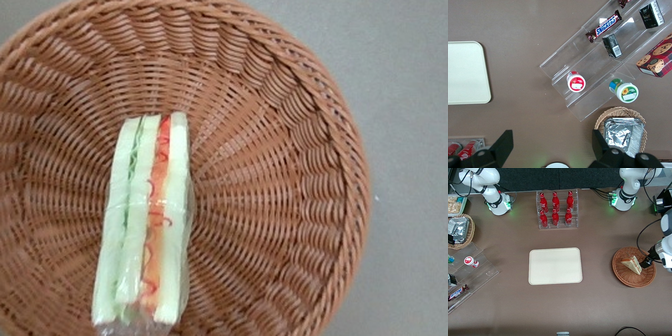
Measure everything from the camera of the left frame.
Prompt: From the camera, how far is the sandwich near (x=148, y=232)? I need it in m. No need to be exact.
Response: About 0.29 meters

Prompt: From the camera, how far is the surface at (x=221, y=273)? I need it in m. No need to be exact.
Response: About 0.38 meters

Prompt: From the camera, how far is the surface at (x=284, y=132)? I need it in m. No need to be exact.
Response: About 0.36 meters

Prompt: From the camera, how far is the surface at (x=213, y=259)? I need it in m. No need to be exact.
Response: About 0.38 meters

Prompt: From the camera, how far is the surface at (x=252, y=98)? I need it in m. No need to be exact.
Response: About 0.36 meters

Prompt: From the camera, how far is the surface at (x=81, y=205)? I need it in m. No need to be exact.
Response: About 0.37 meters

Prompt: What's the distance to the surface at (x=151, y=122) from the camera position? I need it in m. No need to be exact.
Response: About 0.34 meters

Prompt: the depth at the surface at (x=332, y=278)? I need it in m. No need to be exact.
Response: About 0.34 meters

